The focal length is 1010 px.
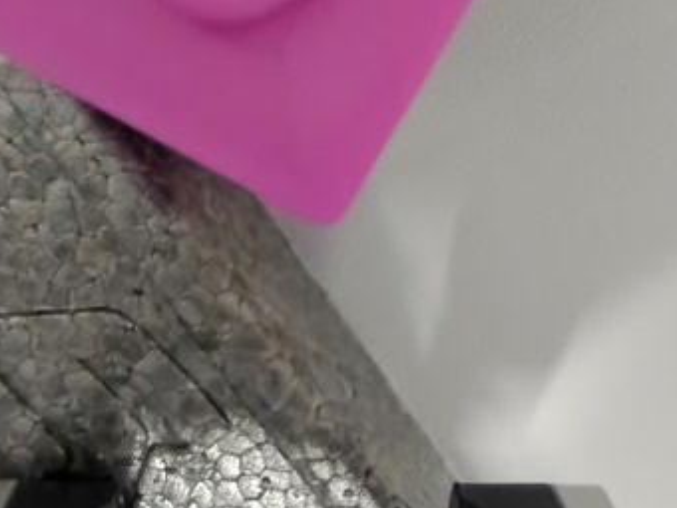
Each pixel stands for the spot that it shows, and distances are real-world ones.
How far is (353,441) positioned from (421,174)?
3.6 centimetres

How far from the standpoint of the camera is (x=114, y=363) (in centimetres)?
10.4

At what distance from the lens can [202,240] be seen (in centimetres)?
10.1

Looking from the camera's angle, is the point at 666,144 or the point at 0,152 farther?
the point at 666,144

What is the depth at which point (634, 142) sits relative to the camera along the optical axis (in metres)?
0.12

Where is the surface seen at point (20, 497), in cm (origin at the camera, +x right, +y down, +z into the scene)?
(-3.1, 2.4, 9.9)

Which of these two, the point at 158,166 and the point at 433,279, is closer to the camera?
the point at 158,166

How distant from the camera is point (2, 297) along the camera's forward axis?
0.10 metres

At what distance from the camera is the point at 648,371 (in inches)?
5.27

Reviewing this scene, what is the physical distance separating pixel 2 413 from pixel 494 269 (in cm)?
6.2

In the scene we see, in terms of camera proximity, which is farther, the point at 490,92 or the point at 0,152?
the point at 490,92

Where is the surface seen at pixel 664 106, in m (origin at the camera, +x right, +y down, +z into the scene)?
(0.039, -0.018, 0.122)

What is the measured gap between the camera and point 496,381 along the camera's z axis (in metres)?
0.13

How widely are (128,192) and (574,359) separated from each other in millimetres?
65

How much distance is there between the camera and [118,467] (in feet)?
0.34

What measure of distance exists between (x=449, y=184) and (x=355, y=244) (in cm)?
1.4

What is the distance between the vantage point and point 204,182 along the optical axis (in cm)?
10.7

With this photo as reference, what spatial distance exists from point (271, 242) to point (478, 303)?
0.095 ft

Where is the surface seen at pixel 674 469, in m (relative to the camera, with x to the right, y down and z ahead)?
(0.046, 0.029, 0.139)

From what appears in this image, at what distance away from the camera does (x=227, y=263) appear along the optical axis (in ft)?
0.33
